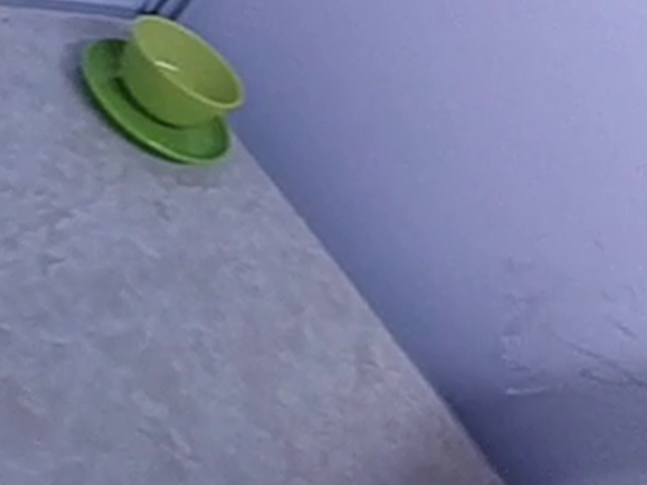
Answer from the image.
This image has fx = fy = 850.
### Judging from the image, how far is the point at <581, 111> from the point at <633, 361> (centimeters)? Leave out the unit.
22.8

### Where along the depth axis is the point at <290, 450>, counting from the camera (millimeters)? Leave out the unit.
539

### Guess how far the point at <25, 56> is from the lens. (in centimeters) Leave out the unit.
63.2

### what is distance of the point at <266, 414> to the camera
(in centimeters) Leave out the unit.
54.6

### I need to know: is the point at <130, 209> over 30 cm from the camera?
Yes.

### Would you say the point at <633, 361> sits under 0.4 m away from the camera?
No.

